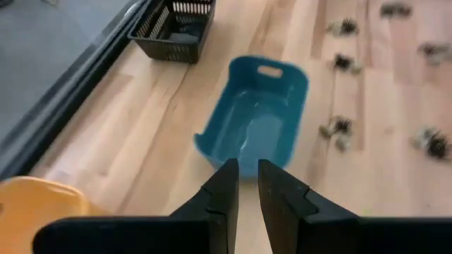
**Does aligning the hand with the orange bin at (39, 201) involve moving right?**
Nope.

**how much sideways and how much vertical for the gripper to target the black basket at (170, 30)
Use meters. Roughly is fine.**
Left: 0.12 m / up: 0.08 m.

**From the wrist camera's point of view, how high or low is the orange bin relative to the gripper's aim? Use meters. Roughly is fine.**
Down: 0.10 m.

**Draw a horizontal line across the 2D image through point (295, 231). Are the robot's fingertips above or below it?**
Above.

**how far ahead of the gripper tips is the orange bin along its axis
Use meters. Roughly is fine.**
0.11 m.

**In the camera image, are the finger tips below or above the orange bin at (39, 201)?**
Above.

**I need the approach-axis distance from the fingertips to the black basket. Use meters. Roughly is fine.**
0.37 m.

